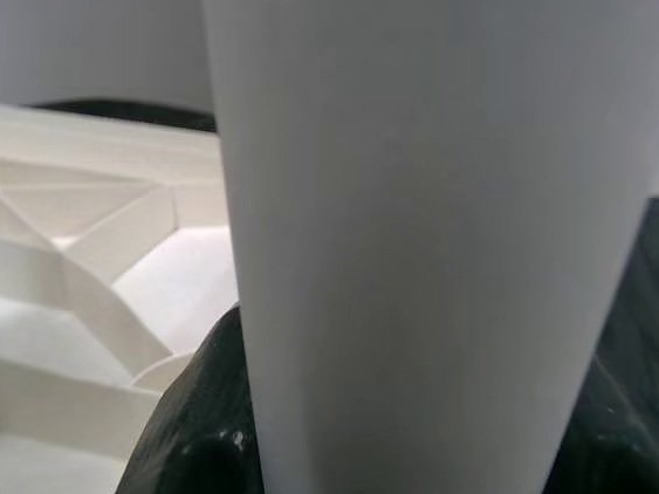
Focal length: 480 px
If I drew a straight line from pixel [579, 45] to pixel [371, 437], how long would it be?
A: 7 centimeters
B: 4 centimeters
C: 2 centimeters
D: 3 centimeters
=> B: 4 centimeters
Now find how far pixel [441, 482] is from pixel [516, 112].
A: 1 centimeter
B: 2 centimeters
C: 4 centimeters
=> C: 4 centimeters
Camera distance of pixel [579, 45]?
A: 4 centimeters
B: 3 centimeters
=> A: 4 centimeters
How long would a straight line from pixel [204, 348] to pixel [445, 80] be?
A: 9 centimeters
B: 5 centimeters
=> B: 5 centimeters
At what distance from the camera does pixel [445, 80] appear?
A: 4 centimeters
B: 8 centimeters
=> A: 4 centimeters
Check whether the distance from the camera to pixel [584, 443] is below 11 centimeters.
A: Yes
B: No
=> A: Yes
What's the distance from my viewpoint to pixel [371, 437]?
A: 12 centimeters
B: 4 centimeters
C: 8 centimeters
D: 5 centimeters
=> D: 5 centimeters
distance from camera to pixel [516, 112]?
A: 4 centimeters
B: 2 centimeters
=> A: 4 centimeters
